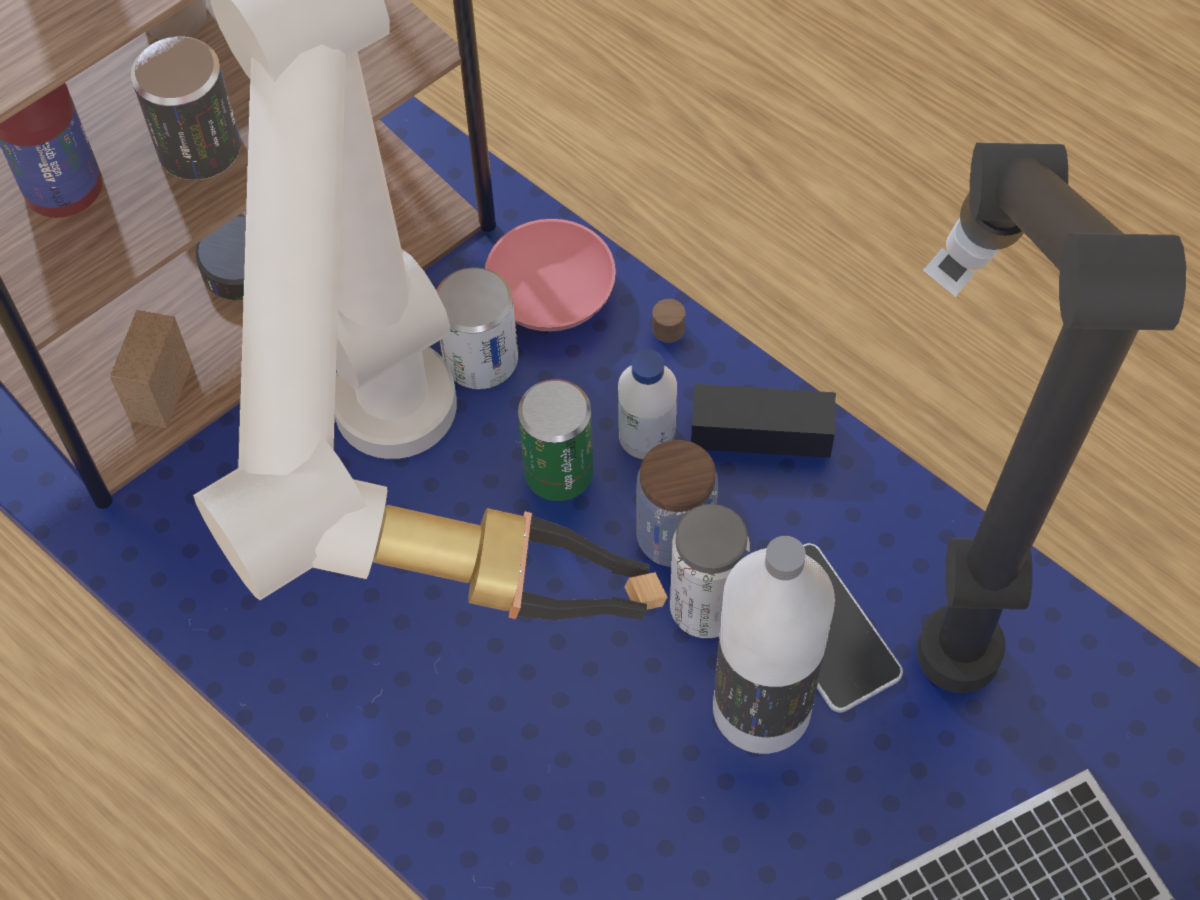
the cylinder at (668,320) or the surface at (249,811) farther away: surface at (249,811)
the surface at (710,294) observed depth (feet): 10.1
the bottle at (646,404) camera distance (feet): 5.8
